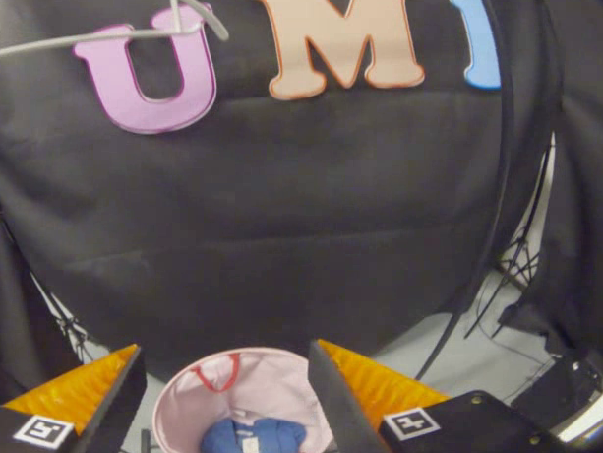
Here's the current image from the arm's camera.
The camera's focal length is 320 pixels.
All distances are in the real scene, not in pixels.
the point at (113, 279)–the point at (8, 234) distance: 28.5 centimetres
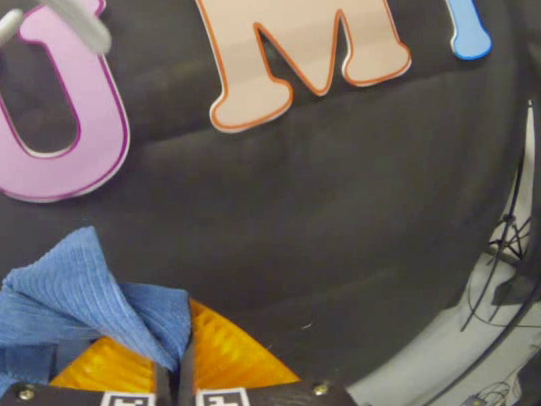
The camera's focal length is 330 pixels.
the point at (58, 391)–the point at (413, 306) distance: 77.3 centimetres
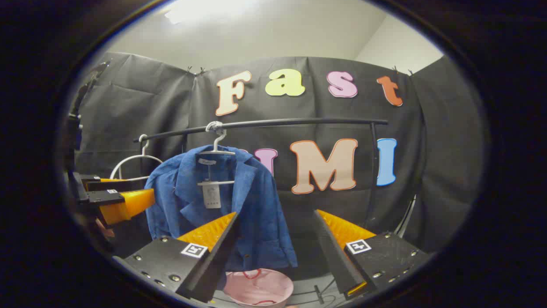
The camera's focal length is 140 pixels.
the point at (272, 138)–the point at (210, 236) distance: 66.2 centimetres
